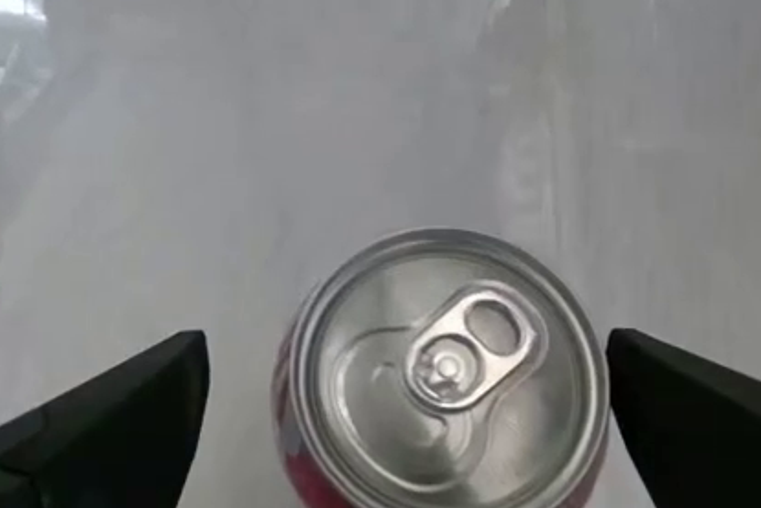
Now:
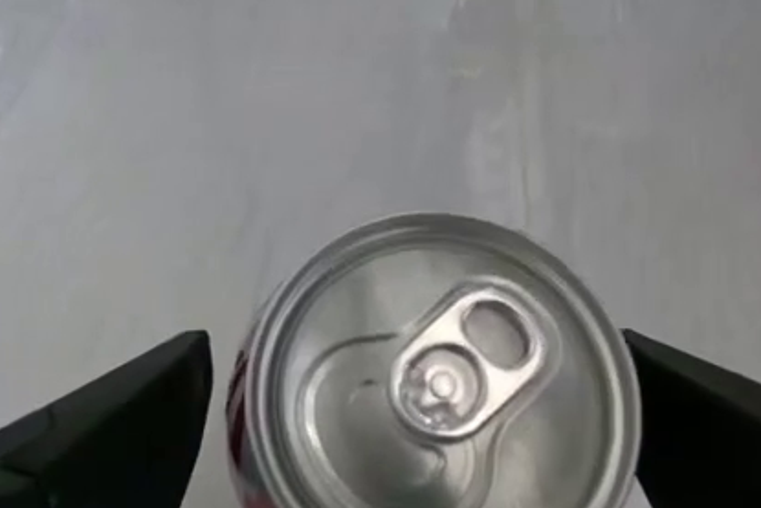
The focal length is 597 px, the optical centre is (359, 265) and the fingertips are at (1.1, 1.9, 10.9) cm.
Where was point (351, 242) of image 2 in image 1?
[374, 252]
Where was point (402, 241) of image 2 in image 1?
[418, 251]
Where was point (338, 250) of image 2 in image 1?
[363, 258]
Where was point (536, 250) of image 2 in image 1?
[530, 260]
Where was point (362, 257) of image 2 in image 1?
[384, 263]
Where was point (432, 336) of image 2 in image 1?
[440, 328]
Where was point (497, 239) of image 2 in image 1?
[498, 250]
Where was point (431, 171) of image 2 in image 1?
[463, 181]
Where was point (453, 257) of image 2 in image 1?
[460, 265]
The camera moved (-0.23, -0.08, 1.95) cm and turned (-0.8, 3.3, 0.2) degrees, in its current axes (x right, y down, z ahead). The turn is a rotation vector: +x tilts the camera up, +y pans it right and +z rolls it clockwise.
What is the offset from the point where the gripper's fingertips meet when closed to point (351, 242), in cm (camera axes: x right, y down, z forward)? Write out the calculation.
Same point in image 1: (374, 252)
Lens distortion: small
Corrected for the turn = (374, 252) rotated by (0.8, -3.3, -0.2) degrees = (340, 244)
Parallax in x = 340 - 351 = -11 px
Pixels from centre = 340 - 359 = -19 px
Depth = (focal length * move right - pixels from centre * move ahead) / parallax = (597 * (-0.23) - (-19) * 1.95) / (-11) = (-137.31 - (-37.05)) / (-11) = -100.26 / (-11) = 9.1 cm
Right of the camera = (x - centre x) * depth / focal length = (351 - 359) * 9.1 / 597 = -0.1 cm
Down from the camera = (y - centre y) * depth / focal length = (242 - 265) * 9.1 / 597 = -0.4 cm
Offset = (right, down, depth) - fingertips = (-0.1, -0.4, 9.1) - (1.1, 1.9, 10.9) = (-1.2, -2.3, -1.8) cm
Would the fingertips close on that exact spot? no
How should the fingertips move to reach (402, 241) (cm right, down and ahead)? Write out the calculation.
Same point in image 1: (418, 251)
Lens distortion: small
Corrected for the turn = (418, 251) rotated by (0.8, -3.3, -0.2) degrees = (383, 243)
Parallax in x = 383 - 402 = -19 px
Pixels from centre = 383 - 359 = 24 px
Depth = (focal length * move right - pixels from centre * move ahead) / parallax = (597 * (-0.23) - 24 * 1.95) / (-19) = (-137.31 - 46.8) / (-19) = -184.11 / (-19) = 9.7 cm
Right of the camera = (x - centre x) * depth / focal length = (402 - 359) * 9.7 / 597 = 0.7 cm
Down from the camera = (y - centre y) * depth / focal length = (241 - 265) * 9.7 / 597 = -0.4 cm
Offset = (right, down, depth) - fingertips = (0.7, -0.4, 9.7) - (1.1, 1.9, 10.9) = (-0.4, -2.3, -1.2) cm
Would the fingertips close on that exact spot? no
